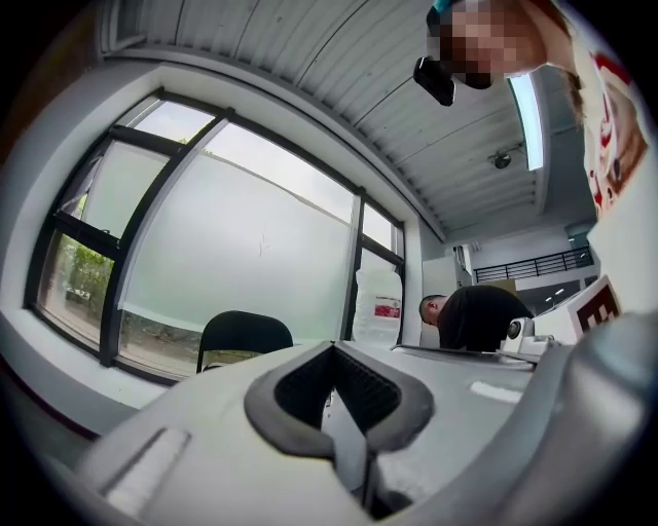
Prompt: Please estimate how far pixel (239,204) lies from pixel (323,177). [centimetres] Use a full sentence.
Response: Pixel (239,204) and pixel (323,177) sit about 90.9 cm from each other.

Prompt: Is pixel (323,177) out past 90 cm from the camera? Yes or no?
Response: Yes

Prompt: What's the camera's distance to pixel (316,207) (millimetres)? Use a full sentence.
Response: From the viewpoint of this photo, pixel (316,207) is 1346 mm away.

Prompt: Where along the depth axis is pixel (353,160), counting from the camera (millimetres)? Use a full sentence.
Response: From the viewpoint of this photo, pixel (353,160) is 1360 mm away.

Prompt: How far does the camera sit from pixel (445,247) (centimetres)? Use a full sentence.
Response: From the lens, pixel (445,247) is about 244.7 cm away.

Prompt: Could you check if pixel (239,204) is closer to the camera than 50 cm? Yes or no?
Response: No

